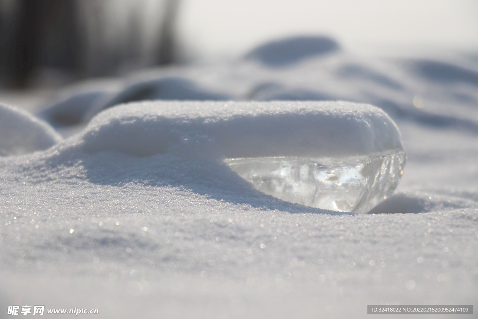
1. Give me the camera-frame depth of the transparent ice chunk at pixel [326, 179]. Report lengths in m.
About 0.524 m from the camera.
